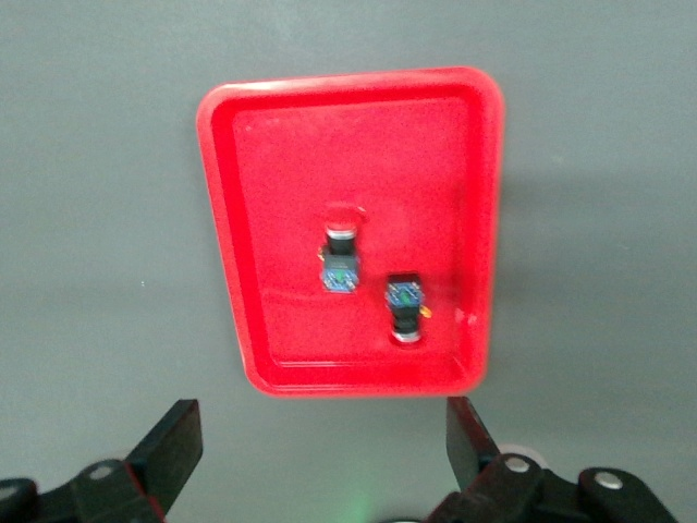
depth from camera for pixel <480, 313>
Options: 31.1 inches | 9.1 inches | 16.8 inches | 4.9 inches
16.8 inches
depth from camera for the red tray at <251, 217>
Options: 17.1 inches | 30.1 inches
17.1 inches
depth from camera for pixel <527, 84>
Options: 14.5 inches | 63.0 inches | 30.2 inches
14.5 inches
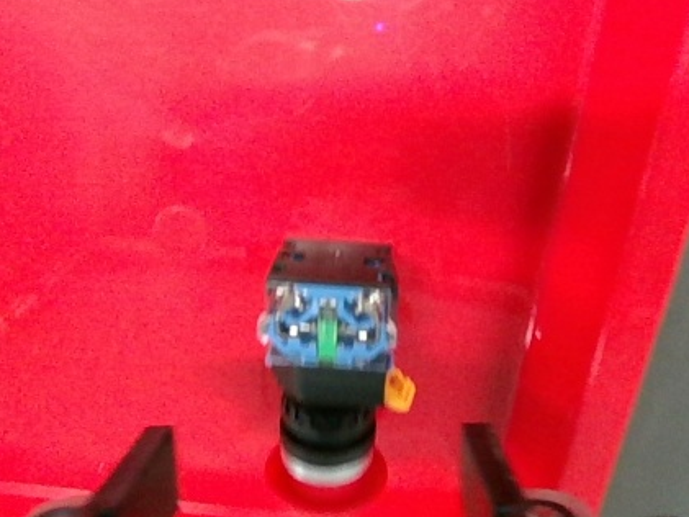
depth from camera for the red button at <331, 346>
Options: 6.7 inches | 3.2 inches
6.7 inches
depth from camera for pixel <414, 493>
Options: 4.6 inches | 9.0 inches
9.0 inches
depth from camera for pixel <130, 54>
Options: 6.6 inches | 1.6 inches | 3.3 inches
6.6 inches
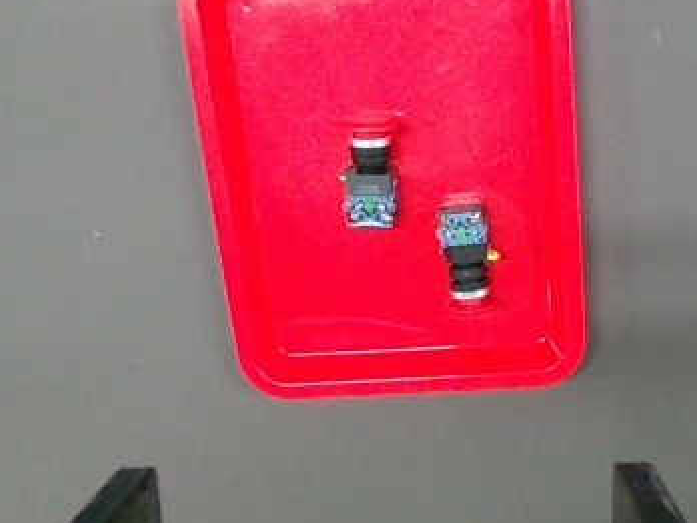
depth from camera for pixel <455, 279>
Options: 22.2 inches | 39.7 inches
22.2 inches
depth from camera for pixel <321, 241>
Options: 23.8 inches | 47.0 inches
23.8 inches
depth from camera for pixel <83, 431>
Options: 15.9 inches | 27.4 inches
27.4 inches
